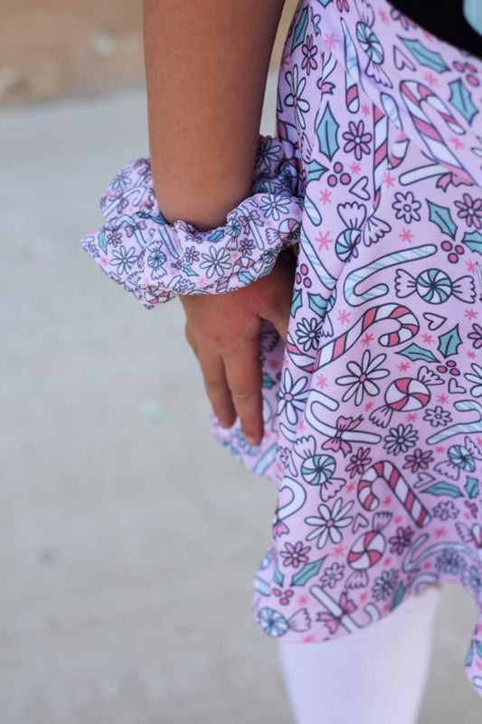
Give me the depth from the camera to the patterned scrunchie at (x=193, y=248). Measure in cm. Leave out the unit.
61.7

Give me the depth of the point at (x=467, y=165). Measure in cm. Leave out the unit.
55.2

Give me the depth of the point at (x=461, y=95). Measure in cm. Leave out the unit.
53.5

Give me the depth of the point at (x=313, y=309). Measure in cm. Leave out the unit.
61.3

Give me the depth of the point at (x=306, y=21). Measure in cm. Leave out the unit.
60.9

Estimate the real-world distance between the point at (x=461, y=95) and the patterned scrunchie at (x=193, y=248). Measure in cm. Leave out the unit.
14.6

